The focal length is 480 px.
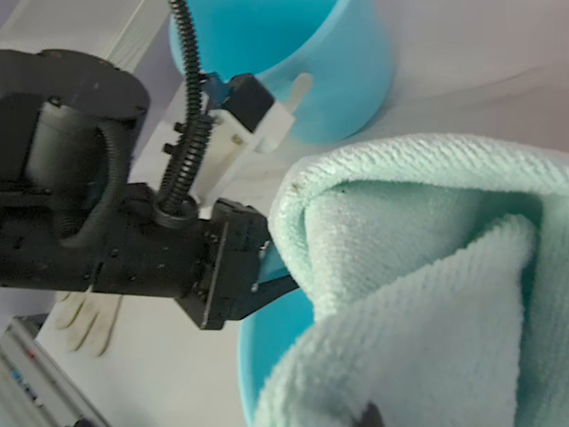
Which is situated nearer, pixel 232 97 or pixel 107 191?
pixel 107 191

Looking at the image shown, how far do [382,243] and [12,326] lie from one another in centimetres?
77.8

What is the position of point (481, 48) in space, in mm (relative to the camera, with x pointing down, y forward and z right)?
(-179, 514, 229)

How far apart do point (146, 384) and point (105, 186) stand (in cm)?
42.9

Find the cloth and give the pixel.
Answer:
(477, 298)

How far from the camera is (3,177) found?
0.223 m

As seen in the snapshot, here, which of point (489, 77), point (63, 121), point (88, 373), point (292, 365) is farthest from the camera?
point (88, 373)

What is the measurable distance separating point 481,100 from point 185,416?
18.31 inches

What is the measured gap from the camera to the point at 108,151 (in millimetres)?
224

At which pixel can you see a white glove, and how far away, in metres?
(88, 322), 0.685 metres

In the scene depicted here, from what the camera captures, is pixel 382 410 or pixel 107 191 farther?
pixel 107 191

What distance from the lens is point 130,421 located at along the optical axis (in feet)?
1.981

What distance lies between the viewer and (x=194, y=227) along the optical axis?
0.982 ft

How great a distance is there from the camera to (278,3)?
21.28 inches

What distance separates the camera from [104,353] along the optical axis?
0.658 meters

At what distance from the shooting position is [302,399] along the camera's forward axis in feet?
0.253

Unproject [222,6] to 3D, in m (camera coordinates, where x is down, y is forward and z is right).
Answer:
(-0.214, 0.518, -0.067)

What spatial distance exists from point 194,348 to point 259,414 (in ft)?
1.748

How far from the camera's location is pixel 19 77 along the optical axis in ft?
0.678
